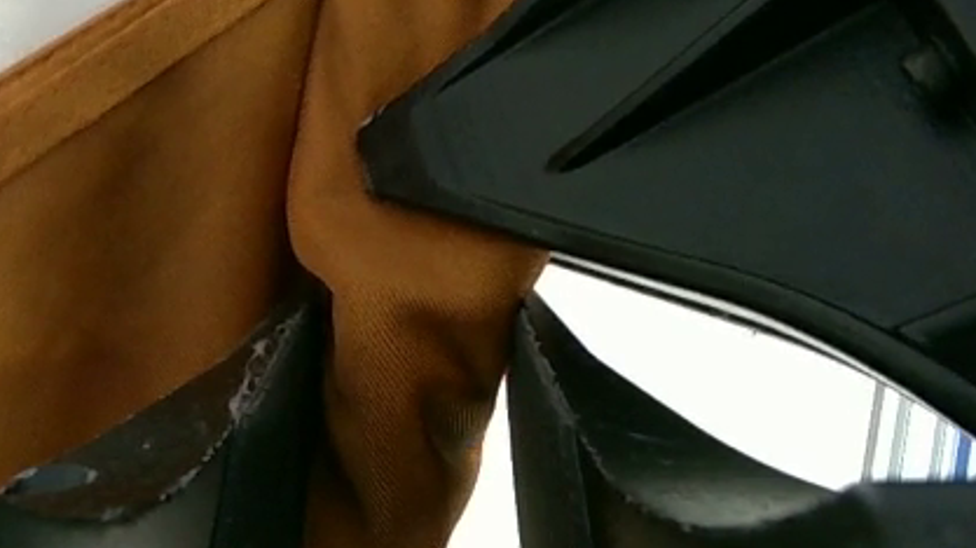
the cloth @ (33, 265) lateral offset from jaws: left by 5 centimetres
